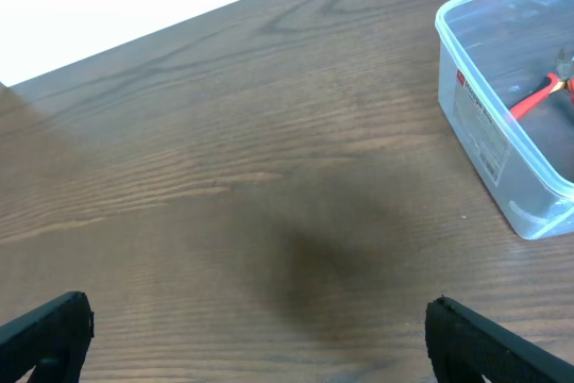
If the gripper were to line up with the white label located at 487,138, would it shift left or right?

right

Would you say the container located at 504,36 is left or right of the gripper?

right

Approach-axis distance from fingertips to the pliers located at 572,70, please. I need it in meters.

about 0.222 m

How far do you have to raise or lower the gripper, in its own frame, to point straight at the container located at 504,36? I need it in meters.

up 0.063 m

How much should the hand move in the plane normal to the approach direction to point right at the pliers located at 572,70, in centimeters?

right 25.4 cm, then up 3.8 cm

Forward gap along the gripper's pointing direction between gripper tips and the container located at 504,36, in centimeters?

about 25.9 cm

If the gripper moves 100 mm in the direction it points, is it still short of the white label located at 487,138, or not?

yep

